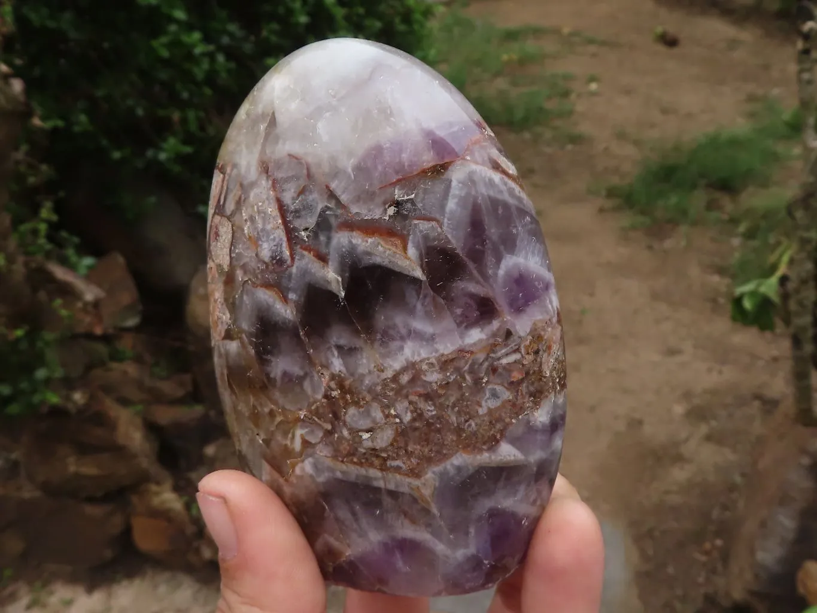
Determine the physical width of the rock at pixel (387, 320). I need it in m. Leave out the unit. 0.069
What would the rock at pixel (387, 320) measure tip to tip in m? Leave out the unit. 0.113
